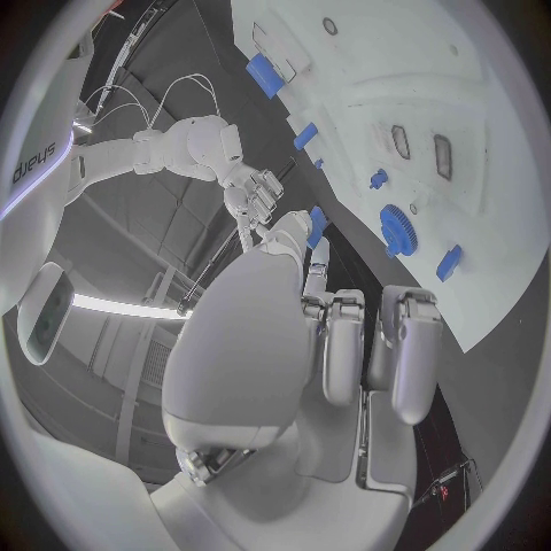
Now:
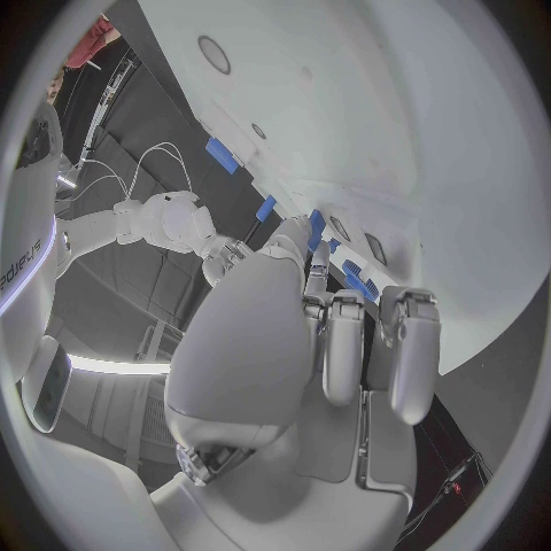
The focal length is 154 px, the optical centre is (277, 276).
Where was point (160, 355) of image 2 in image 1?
[166, 302]
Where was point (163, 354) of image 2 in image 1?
[170, 301]
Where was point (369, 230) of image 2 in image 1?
[440, 129]
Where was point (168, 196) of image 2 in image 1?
[194, 120]
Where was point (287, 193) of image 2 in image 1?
[333, 120]
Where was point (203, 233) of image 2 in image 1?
[231, 153]
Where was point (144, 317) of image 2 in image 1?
[153, 263]
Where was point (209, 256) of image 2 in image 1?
[232, 185]
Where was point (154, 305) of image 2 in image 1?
[165, 250]
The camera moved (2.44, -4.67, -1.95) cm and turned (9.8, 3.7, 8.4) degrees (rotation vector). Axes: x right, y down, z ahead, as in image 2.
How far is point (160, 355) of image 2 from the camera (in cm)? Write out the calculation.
Same point in image 1: (166, 302)
Lens distortion: too large to triangulate
Estimated depth ≈ 214.2 cm
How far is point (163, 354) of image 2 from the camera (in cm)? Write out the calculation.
Same point in image 1: (170, 301)
Lens distortion: too large to triangulate
Estimated depth ≈ 217.5 cm
